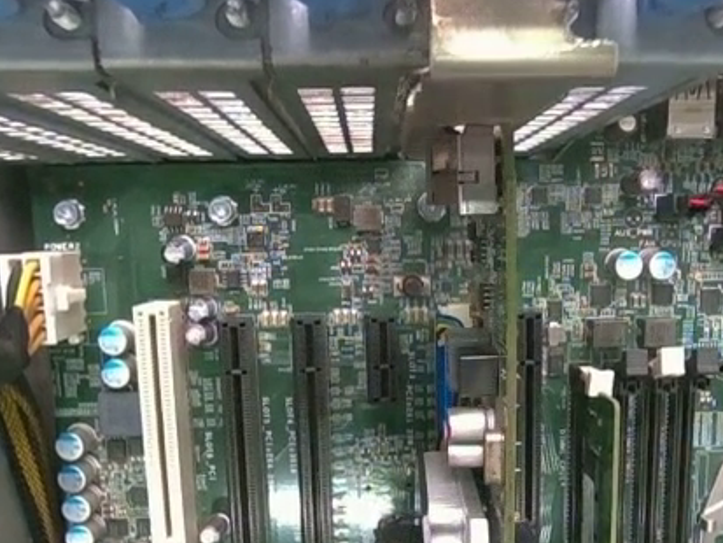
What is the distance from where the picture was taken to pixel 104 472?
20.1 cm

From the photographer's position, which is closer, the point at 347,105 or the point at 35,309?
the point at 347,105

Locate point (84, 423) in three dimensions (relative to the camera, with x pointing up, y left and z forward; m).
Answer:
(-0.044, 0.079, 0.202)

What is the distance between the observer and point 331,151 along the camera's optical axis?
0.585ft

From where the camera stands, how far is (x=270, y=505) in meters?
0.201

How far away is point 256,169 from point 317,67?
0.110 m

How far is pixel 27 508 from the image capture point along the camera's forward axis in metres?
0.194

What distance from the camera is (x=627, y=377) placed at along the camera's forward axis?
18.2 centimetres

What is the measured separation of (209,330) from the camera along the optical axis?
0.194m

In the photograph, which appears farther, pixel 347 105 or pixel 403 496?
pixel 403 496

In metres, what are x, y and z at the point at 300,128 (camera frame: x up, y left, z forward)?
(0.028, 0.012, 0.140)

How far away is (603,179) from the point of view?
0.195 m

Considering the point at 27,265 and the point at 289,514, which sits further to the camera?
the point at 289,514

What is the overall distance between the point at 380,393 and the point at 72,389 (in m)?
0.088

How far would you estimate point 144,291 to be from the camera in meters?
0.199

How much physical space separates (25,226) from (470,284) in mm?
125

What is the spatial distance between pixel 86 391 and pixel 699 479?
0.184 meters
